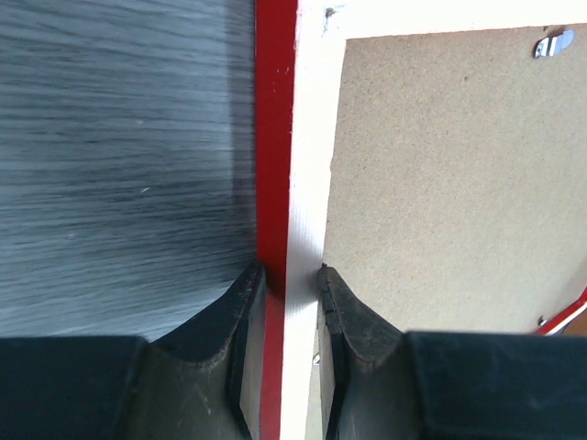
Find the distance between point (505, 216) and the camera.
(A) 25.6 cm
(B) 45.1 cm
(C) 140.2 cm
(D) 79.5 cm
(A)
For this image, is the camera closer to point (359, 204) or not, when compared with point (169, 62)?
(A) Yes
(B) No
(B)
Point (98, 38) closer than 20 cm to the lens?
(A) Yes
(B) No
(A)
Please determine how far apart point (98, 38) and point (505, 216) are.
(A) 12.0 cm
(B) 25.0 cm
(B)
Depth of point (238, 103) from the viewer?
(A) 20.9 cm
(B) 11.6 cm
(B)
